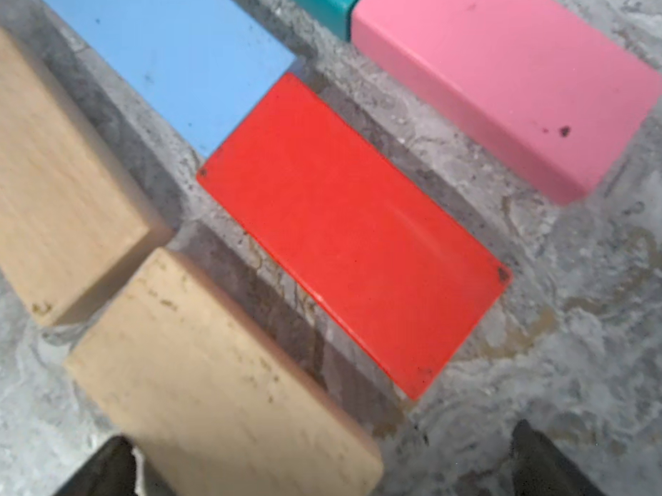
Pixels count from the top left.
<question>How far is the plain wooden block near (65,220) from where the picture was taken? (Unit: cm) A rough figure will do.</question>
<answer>Approximately 10 cm</answer>
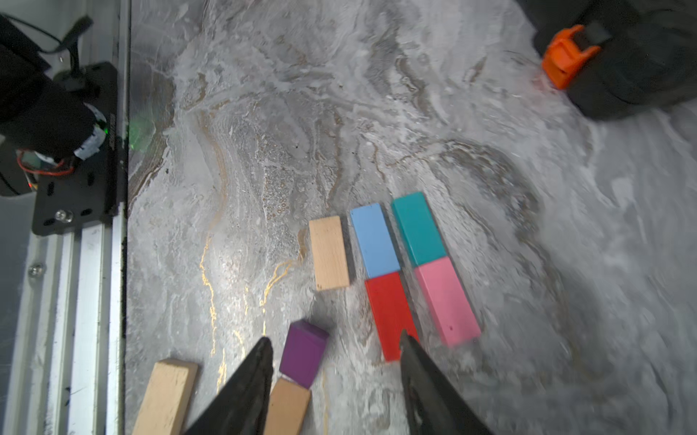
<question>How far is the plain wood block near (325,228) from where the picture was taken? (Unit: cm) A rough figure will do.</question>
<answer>Approximately 22 cm</answer>
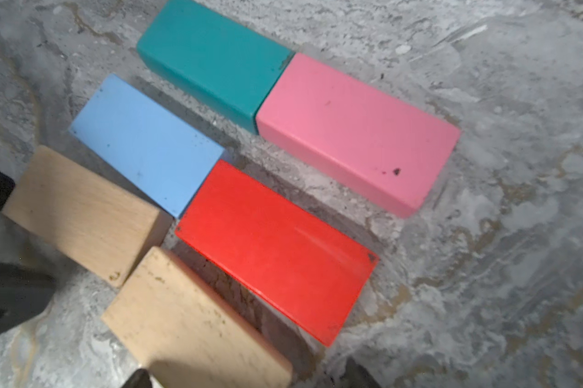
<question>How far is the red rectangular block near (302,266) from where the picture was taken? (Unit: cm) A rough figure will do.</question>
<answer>Approximately 9 cm</answer>
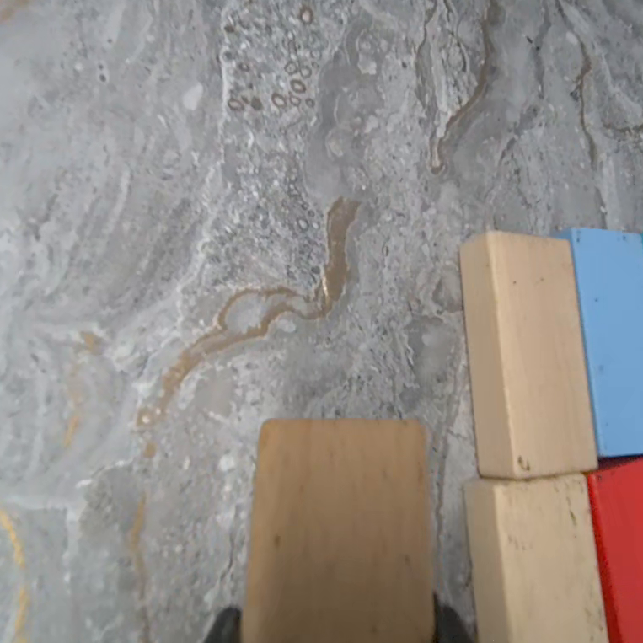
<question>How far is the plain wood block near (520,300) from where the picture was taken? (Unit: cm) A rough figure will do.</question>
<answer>Approximately 15 cm</answer>
